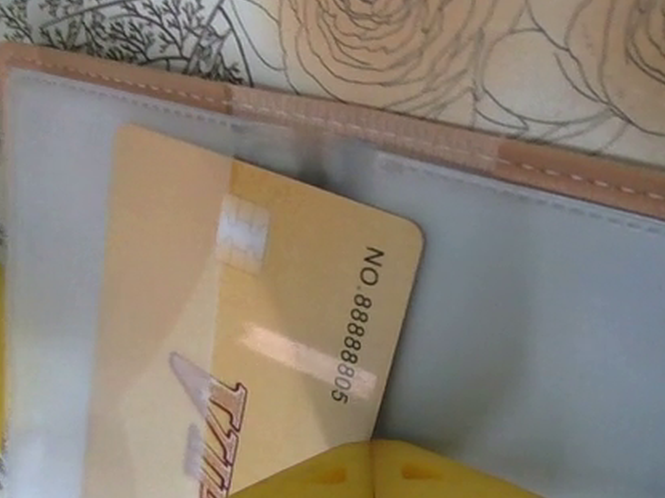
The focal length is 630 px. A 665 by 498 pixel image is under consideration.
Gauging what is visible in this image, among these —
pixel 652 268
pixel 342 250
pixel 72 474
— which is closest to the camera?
pixel 652 268

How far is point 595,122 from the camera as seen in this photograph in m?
0.077

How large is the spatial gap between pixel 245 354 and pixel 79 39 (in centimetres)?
7.0

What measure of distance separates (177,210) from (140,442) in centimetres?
4.9

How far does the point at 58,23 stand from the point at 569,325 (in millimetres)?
111

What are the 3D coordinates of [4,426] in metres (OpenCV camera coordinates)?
(-0.070, 0.038, 0.137)

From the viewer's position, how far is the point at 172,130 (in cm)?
10.9

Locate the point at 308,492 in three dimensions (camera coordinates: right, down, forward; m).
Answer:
(-0.003, 0.029, 0.076)

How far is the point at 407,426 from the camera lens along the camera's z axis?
0.324 ft

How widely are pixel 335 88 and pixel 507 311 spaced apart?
4.2 centimetres

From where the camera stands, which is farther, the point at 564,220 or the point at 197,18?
the point at 197,18

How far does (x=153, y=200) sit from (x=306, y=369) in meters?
0.041

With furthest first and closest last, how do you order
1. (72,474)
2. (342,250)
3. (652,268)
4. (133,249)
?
(72,474) > (133,249) > (342,250) > (652,268)

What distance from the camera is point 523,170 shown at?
8.3 cm

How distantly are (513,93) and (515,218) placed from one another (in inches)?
0.66

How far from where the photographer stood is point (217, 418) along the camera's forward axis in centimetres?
11.5

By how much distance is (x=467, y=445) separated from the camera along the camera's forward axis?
94mm

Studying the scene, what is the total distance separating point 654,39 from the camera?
7.1 cm

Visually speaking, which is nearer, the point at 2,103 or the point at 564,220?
the point at 564,220

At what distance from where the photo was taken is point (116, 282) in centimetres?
12.1

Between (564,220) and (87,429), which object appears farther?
(87,429)

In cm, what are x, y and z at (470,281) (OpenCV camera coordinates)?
(2.0, 0.5, 8.9)

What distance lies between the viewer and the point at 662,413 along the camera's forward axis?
0.079 meters
